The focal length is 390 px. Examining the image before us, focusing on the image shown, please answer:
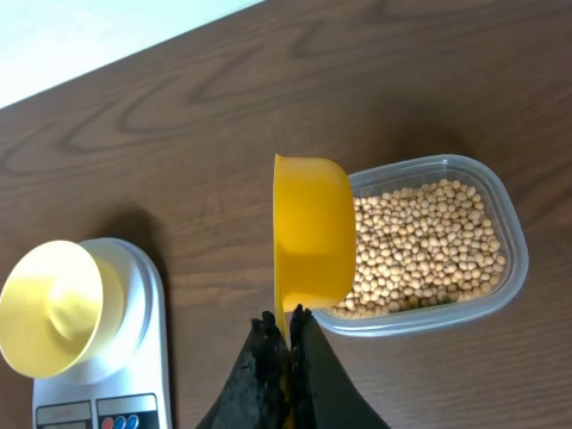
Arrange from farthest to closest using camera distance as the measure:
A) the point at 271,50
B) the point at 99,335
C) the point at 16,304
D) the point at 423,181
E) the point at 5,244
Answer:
1. the point at 5,244
2. the point at 271,50
3. the point at 16,304
4. the point at 99,335
5. the point at 423,181

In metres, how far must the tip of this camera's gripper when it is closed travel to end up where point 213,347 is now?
0.299

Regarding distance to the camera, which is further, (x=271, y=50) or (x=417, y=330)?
(x=271, y=50)

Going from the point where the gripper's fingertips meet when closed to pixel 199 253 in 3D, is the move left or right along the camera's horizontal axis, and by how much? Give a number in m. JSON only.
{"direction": "left", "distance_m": 0.087}

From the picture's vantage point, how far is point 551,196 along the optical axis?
0.329 meters

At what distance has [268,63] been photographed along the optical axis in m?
0.448

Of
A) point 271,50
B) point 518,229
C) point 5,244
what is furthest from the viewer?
point 5,244

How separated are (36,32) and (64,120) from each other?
11.1cm

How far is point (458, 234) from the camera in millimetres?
288

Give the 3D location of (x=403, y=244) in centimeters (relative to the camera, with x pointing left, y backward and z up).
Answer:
(-8.8, -29.4, -2.3)

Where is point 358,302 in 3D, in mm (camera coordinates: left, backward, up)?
(-53, -285, -64)

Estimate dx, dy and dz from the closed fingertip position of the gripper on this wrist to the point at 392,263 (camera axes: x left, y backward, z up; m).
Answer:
(-0.082, -0.196, -0.002)

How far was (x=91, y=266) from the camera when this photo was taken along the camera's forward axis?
0.335 metres

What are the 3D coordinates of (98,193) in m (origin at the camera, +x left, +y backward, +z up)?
(0.229, -0.464, 0.026)

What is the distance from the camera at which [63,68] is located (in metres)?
0.516

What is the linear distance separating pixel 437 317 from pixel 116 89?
1.546 feet

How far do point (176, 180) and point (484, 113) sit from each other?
32.3 centimetres

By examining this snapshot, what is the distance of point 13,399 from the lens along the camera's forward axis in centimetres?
41.6

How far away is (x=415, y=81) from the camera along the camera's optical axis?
1.289ft

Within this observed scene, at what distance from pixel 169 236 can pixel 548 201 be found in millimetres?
360

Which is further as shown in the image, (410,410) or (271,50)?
(271,50)

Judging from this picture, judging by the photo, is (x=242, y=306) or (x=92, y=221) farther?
(x=92, y=221)

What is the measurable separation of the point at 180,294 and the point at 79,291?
0.327 ft

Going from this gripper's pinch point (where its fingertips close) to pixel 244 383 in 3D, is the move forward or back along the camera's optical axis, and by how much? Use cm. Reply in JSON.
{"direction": "back", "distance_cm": 2.5}

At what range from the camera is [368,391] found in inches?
12.76

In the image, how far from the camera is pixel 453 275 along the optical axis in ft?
0.906

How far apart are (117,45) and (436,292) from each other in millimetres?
484
